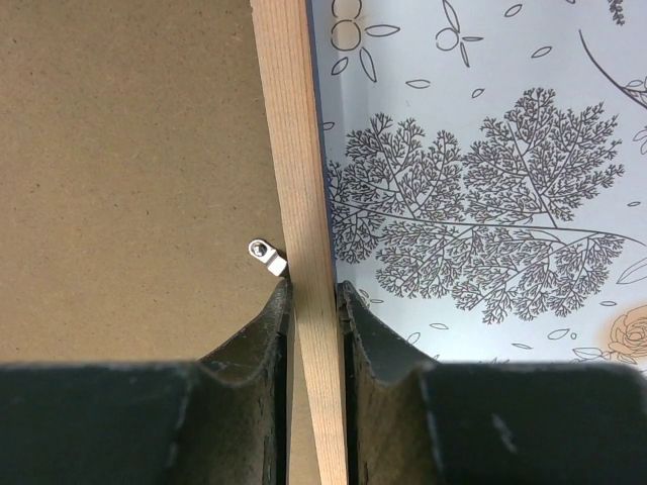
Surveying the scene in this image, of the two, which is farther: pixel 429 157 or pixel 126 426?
pixel 429 157

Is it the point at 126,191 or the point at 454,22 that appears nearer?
the point at 454,22

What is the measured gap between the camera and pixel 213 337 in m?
0.169

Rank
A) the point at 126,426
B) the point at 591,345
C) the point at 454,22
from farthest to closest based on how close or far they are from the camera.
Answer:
the point at 591,345 > the point at 454,22 > the point at 126,426

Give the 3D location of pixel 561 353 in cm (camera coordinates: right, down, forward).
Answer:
(10.3, 4.7, 16.8)

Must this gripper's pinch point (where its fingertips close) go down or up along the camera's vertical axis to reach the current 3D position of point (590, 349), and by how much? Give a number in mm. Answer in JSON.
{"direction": "down", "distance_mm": 27}

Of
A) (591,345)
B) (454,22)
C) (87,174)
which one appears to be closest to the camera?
(454,22)

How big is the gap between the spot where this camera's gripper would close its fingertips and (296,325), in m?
0.016

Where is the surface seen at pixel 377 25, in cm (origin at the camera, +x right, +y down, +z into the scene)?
(1.7, -6.8, 12.2)

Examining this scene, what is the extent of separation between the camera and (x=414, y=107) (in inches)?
5.16

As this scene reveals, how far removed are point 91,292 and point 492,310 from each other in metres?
0.166

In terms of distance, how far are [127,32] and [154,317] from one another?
107 mm

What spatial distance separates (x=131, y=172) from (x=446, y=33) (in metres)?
0.115

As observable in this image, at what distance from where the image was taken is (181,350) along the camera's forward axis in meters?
0.173

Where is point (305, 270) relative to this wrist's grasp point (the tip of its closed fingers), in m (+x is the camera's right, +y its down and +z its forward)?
(-0.003, -0.008, -0.011)

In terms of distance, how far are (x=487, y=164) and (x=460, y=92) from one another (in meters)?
0.027

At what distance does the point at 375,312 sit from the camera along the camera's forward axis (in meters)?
0.166

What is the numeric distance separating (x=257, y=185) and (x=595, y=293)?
13.8 cm

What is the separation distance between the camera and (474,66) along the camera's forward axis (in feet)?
0.408

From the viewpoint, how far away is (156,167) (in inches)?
5.46

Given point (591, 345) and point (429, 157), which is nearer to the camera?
point (429, 157)

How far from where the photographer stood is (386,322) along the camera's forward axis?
0.551ft

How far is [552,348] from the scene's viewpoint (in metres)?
0.167

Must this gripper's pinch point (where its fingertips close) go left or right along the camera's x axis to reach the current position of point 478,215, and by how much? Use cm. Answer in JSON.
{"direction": "right", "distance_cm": 6.0}

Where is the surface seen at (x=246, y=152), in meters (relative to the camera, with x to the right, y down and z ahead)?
(-0.026, -0.031, 0.134)

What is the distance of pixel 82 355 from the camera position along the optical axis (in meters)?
0.179

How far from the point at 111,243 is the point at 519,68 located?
0.514 ft
